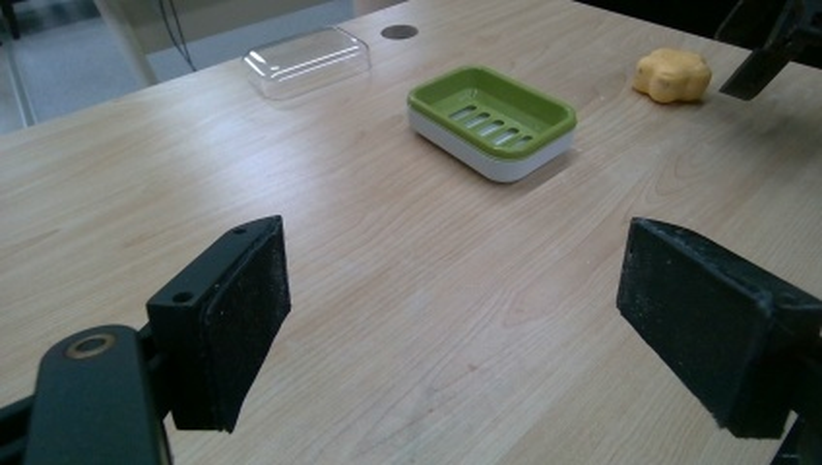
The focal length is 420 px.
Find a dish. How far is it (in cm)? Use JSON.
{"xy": [493, 119], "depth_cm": 38.6}
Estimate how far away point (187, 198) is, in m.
0.35
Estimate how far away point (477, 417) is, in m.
0.21
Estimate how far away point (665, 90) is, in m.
0.40
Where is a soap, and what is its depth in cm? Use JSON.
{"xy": [673, 76], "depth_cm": 38.6}
